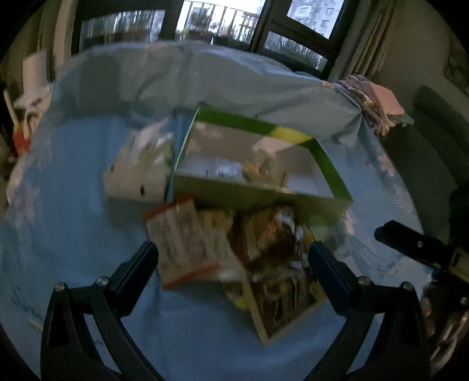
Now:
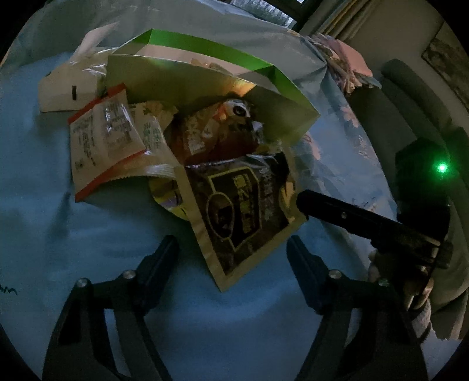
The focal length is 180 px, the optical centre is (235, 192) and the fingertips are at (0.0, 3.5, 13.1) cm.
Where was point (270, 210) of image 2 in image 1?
[303, 295]
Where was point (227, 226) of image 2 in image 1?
[273, 312]
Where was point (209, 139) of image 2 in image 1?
[263, 247]
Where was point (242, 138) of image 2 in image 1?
[287, 243]
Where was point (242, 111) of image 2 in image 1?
[289, 227]
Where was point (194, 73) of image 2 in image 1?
[249, 190]
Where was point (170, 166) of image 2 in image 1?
[237, 273]
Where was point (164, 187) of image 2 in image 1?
[231, 285]
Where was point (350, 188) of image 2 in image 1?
[378, 254]
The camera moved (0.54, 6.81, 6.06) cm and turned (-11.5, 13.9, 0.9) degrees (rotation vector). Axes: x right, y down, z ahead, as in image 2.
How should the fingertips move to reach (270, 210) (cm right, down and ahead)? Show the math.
Match in image 1: (303, 295)
Lens distortion: too large to triangulate
Depth ≈ 14.5 cm
Right of the camera = (x − centre x) × depth / focal length = (270 − 235) × 14.5 / 180 = 2.8 cm
Down from the camera = (y − centre y) × depth / focal length = (210 − 192) × 14.5 / 180 = 1.4 cm
Offset = (right, down, depth) − fingertips = (2.8, 1.4, 14.5) − (0.0, 3.5, 13.1) = (2.8, -2.1, 1.4) cm
Between the fingers? no
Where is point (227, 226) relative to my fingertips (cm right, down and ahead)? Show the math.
Match in image 1: (273, 312)
Lens distortion: too large to triangulate
Depth ≈ 12.0 cm
Right of the camera = (x − centre x) × depth / focal length = (227 − 235) × 12.0 / 180 = -0.5 cm
Down from the camera = (y − centre y) × depth / focal length = (226 − 192) × 12.0 / 180 = 2.3 cm
Offset = (right, down, depth) − fingertips = (-0.5, 2.3, 12.0) − (0.0, 3.5, 13.1) = (-0.5, -1.2, -1.1) cm
Between the fingers? maybe
